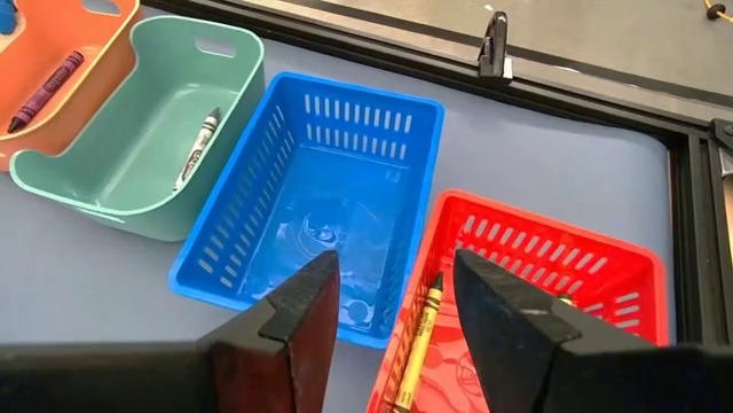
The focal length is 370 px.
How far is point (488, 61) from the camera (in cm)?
30.2
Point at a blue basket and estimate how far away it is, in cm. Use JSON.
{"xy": [315, 196], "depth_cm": 26.2}
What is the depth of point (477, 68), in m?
0.312
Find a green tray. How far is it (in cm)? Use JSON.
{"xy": [150, 126], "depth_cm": 28.4}
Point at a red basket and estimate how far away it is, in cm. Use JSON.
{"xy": [550, 275], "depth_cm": 21.7}
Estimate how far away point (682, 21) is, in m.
1.747
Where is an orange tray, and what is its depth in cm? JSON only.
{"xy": [47, 46], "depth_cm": 30.5}
